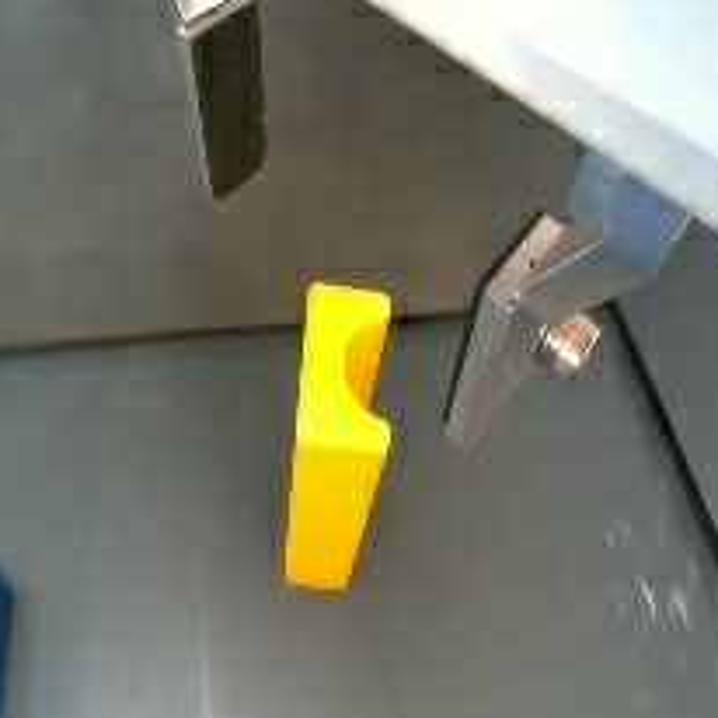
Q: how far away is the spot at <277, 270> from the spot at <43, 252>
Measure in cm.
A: about 11.8 cm
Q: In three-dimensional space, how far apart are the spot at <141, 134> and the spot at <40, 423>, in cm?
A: about 11.9 cm
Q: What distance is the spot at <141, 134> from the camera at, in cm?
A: about 26.3 cm
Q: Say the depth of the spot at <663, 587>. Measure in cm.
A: about 27.0 cm
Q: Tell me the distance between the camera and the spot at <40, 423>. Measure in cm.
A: about 25.7 cm
